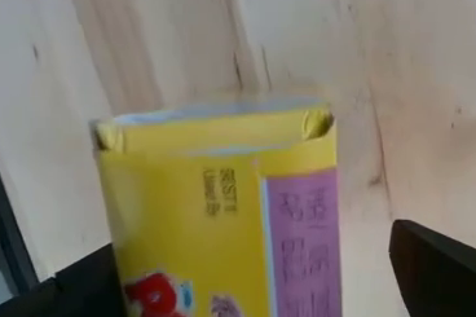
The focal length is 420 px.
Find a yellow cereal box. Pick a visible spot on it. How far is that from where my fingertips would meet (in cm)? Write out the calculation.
Where the fingertips would meet: pixel (288, 246), depth ≈ 10.9 cm
Yellow cereal box: pixel (223, 264), depth ≈ 6.2 cm
Forward = object depth - fingertip depth = 6.2 - 10.9 = -4.7 cm
Right of the fingertips ≈ -1.4 cm
Down from the fingertips ≈ -0.5 cm
Total distance = √(forward² + right² + down²) = √((-4.7)² + (-1.4)² + (-0.5)²) = 4.9 cm
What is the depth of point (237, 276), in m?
0.062
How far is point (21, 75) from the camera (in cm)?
19.4
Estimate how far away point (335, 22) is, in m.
0.169
